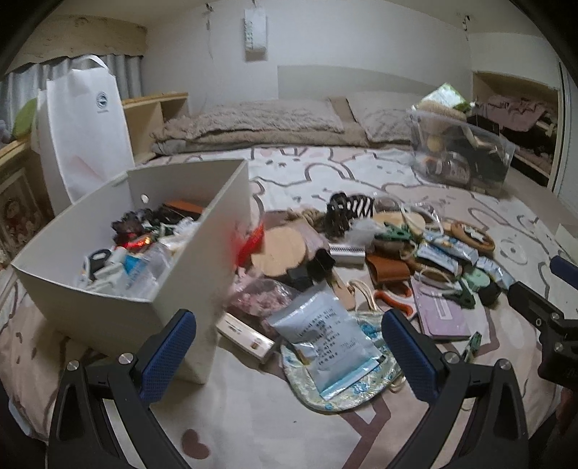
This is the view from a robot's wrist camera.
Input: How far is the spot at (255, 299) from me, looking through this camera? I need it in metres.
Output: Maybe 0.208m.
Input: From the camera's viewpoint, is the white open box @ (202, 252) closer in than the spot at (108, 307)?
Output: No.
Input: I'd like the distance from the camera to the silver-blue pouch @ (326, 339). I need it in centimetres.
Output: Its depth is about 17.3cm.
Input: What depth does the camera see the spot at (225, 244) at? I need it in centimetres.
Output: Approximately 22.9cm.
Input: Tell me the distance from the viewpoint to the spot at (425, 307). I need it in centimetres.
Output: Maybe 20.2cm.
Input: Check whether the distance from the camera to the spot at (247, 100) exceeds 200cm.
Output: No.
